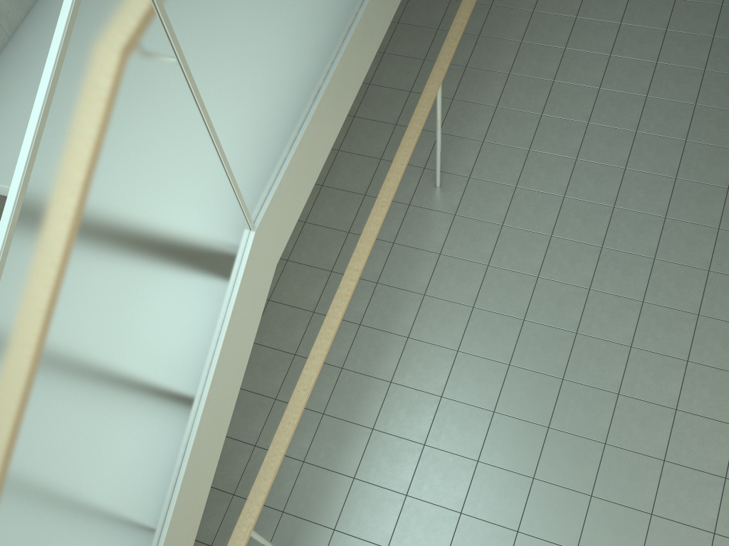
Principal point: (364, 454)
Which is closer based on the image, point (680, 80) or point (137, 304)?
point (137, 304)

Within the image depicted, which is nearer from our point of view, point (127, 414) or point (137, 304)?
point (137, 304)

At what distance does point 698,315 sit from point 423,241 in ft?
5.76

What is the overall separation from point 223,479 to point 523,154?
298cm

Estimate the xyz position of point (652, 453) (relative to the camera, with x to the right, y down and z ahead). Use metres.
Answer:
(1.61, 0.00, 3.38)

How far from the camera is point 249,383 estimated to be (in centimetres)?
380

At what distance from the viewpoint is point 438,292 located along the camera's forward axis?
3868 mm

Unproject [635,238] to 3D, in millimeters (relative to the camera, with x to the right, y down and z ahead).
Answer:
(1719, -1368, 3838)

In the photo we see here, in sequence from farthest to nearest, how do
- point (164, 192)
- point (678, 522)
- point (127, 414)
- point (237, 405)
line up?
1. point (237, 405)
2. point (678, 522)
3. point (127, 414)
4. point (164, 192)

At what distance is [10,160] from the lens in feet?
8.10

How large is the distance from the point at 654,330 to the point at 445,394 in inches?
51.5

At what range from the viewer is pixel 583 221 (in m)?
3.92

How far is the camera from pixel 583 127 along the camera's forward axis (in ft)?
13.7

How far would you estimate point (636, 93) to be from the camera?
13.8 ft

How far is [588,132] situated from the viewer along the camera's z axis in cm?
414

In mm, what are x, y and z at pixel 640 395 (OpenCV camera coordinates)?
(1595, -337, 3498)

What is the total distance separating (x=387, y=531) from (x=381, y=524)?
5 cm

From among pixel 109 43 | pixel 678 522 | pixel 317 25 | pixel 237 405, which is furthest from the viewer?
pixel 237 405

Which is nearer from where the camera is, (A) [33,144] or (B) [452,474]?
(A) [33,144]

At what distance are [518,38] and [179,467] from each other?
4305 mm

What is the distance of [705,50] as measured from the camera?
14.0 ft

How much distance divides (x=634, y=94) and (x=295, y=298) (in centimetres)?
278

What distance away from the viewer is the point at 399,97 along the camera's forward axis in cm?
443
